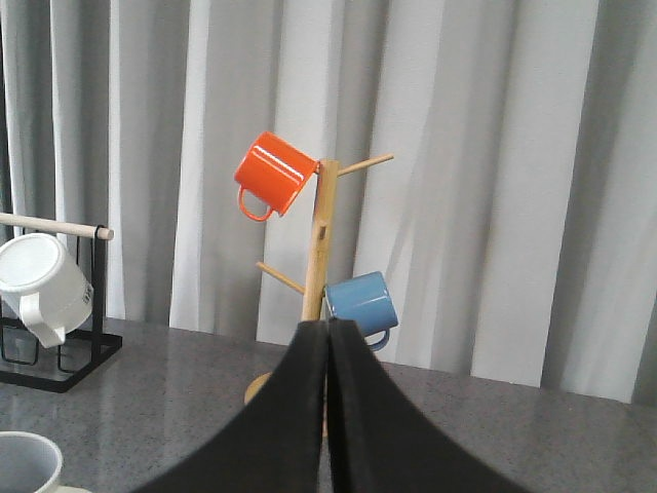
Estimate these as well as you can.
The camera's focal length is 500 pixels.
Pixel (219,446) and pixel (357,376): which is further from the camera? Pixel (357,376).
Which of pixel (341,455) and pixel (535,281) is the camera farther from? Pixel (535,281).
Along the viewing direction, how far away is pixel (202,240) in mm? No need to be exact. Around 731 mm.
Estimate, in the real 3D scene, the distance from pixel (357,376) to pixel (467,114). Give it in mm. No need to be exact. Around 618 mm.
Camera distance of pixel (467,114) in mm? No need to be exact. Around 651 mm.
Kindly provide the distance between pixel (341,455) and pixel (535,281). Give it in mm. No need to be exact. Around 657 mm.
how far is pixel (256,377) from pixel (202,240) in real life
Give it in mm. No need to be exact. Around 211 mm.
